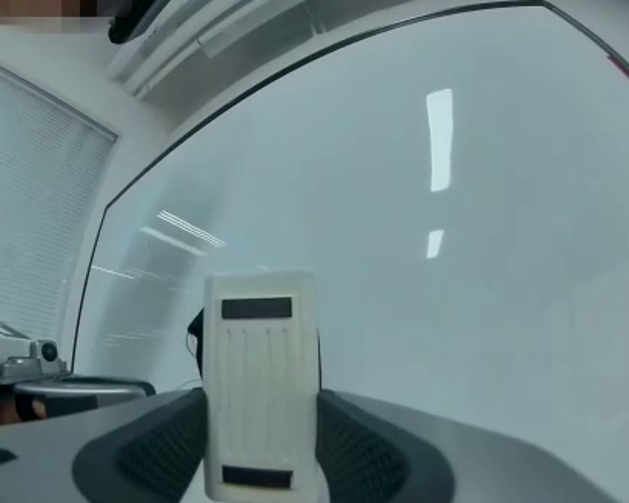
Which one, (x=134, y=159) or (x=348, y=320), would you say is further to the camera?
(x=134, y=159)

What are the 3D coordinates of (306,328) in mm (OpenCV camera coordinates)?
(-3, 35, 103)

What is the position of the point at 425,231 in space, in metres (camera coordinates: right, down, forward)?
(0.091, -0.017, 0.191)

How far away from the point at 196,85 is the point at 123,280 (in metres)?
1.883

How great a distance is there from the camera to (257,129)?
340 millimetres

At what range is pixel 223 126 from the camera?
0.393 meters

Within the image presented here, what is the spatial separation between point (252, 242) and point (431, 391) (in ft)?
0.725

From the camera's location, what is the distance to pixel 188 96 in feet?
4.945

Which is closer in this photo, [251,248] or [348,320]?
[348,320]

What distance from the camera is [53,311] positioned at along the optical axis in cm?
55.5

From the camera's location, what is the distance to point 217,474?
0.253 ft

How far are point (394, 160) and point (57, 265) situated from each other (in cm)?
122.5

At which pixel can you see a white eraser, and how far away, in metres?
(262, 383), 0.092 metres

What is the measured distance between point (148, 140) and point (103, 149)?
32.6cm

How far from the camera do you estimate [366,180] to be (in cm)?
23.0

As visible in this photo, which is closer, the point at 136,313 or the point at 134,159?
the point at 136,313

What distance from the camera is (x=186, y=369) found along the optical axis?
229mm

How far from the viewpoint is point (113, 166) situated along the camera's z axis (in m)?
0.942
